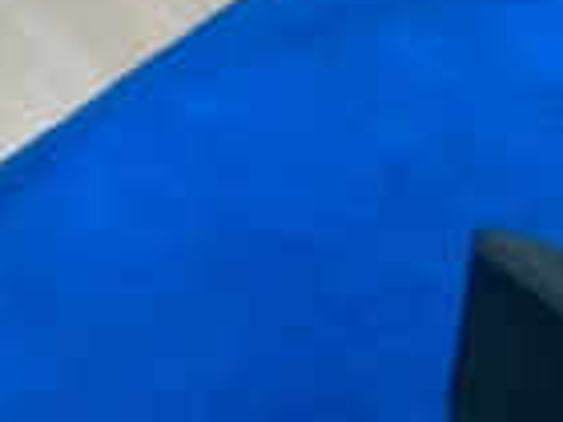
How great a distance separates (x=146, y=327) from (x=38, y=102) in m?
0.077

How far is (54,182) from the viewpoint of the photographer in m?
0.226

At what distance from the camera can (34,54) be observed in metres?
0.251

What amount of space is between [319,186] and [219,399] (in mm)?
65

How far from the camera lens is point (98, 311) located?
0.683ft

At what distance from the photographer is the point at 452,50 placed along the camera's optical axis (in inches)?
10.43

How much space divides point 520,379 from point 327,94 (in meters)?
0.166

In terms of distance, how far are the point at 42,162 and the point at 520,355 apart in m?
0.165

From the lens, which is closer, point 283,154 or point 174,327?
point 174,327

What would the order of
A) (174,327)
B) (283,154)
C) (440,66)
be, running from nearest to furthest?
(174,327) < (283,154) < (440,66)

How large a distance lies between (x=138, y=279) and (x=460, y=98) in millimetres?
104

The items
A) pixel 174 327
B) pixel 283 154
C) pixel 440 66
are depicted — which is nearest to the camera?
pixel 174 327

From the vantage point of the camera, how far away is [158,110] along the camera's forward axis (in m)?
0.243

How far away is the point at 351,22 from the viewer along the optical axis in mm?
268

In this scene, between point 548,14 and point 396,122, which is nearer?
point 396,122

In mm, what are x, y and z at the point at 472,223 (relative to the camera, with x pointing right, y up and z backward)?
(46, -3, -234)

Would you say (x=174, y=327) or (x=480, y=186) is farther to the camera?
(x=480, y=186)

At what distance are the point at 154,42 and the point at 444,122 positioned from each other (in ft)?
0.278

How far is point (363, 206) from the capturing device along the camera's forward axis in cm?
23.3

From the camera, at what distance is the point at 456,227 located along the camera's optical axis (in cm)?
23.3

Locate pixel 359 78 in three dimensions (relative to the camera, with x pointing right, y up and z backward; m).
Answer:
(0.020, 0.037, -0.256)

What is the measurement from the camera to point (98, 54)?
25.3 centimetres

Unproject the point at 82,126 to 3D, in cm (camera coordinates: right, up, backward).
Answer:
(-5.5, 2.4, -23.8)
